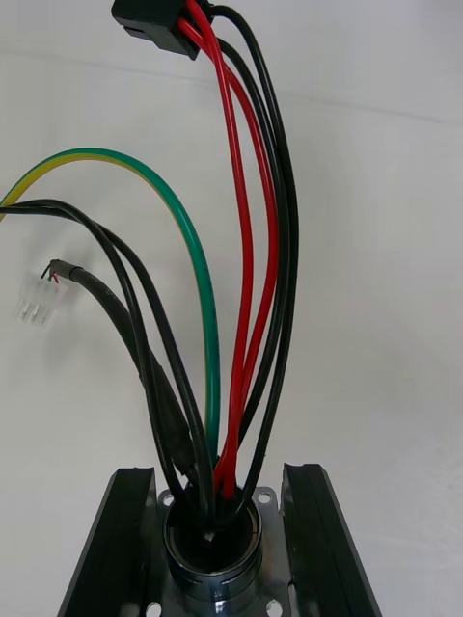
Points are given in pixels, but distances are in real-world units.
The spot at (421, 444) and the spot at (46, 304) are 18.1 cm apart.
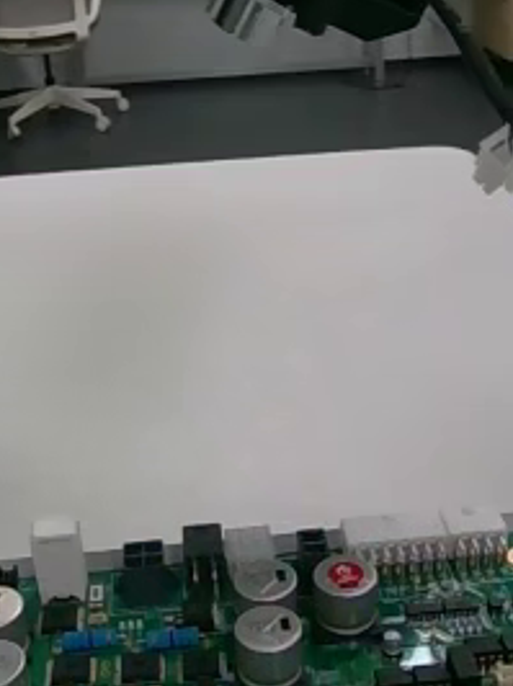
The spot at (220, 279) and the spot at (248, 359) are 17.3 cm apart.
